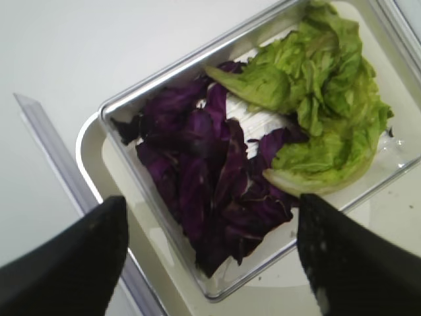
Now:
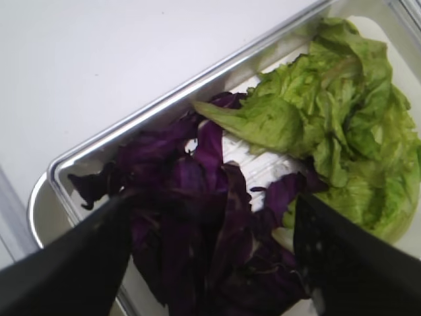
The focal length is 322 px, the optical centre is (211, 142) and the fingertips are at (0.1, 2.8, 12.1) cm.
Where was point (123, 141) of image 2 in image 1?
[150, 95]
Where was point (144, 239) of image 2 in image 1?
[165, 172]
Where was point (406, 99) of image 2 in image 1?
[372, 68]
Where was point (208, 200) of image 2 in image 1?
[214, 142]
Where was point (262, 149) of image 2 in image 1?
[257, 108]
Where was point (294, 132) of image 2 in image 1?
[283, 93]
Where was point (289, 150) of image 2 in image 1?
[279, 108]
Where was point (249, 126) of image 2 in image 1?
[248, 88]
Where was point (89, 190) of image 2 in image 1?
[125, 131]
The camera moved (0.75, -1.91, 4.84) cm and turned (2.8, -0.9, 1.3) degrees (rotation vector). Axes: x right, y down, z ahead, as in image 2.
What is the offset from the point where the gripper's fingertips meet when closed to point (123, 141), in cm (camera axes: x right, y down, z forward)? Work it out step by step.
Match in image 1: (150, 95)
Lens distortion: small
With the camera's turn undone = (150, 95) rotated by (-2.8, 0.9, -1.3) degrees = (155, 112)
Disparity in x = 155 - 123 = 32 px
Pixels from centre = 155 - 211 = -56 px
Depth = (focal length * move right - pixels from centre * move ahead) / disparity = (322 * 0.75 - (-56) * 4.84) / 32 = (241.5 - (-271.04)) / 32 = 512.54 / 32 = 16.0 cm
Right of the camera = (x - centre x) * depth / focal length = (123 - 211) * 16.0 / 322 = -4.4 cm
Down from the camera = (y - centre y) * depth / focal length = (141 - 142) * 16.0 / 322 = 0.0 cm
Offset = (right, down, depth) - fingertips = (-4.4, 0.0, 16.0) - (0.1, 2.8, 12.1) = (-4.5, -2.8, 3.9) cm
Would the fingertips close on that exact spot? no
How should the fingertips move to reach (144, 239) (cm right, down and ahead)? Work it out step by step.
Match in image 1: (165, 172)
Lens distortion: small
With the camera's turn undone = (165, 172) rotated by (-2.8, 0.9, -1.3) degrees = (171, 189)
Disparity in y = 189 - 239 = -50 px
Pixels from centre = 189 - 142 = 47 px
Depth = (focal length * move down - pixels from centre * move ahead) / disparity = (322 * (-1.91) - 47 * 4.84) / (-50) = (-615.02 - 227.48) / (-50) = -842.5 / (-50) = 16.9 cm
Right of the camera = (x - centre x) * depth / focal length = (144 - 211) * 16.9 / 322 = -3.5 cm
Down from the camera = (y - centre y) * depth / focal length = (239 - 142) * 16.9 / 322 = 5.1 cm
Offset = (right, down, depth) - fingertips = (-3.5, 5.1, 16.9) - (0.1, 2.8, 12.1) = (-3.6, 2.3, 4.8) cm
Would the fingertips close on that exact spot? no
